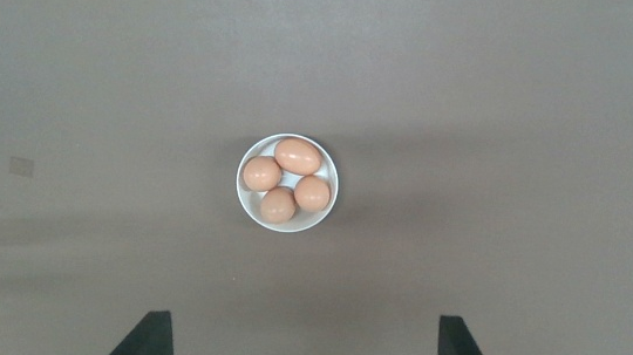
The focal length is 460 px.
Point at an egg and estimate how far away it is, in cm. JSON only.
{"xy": [295, 155], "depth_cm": 52.9}
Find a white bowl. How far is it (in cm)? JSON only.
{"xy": [304, 219], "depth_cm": 55.6}
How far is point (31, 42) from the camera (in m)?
0.54
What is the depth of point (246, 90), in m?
0.56
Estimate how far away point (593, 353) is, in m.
0.64
